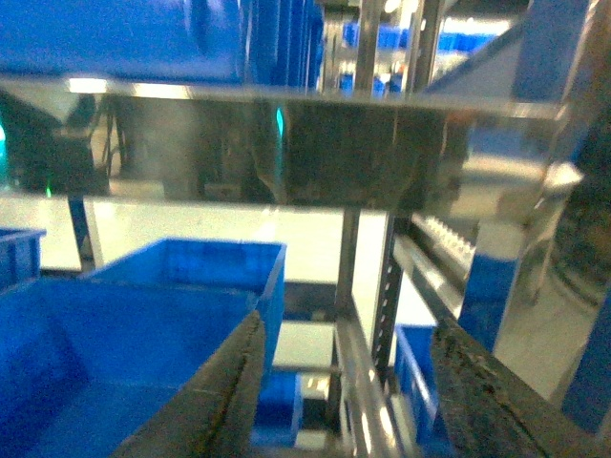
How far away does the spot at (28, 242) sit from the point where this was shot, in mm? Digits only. 942
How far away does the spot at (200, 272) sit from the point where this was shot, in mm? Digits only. 984
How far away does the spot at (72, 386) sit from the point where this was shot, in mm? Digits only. 564
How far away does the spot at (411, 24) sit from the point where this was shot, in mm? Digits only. 761
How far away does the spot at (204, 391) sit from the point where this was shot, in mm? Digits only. 70
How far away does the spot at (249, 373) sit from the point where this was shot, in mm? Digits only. 83
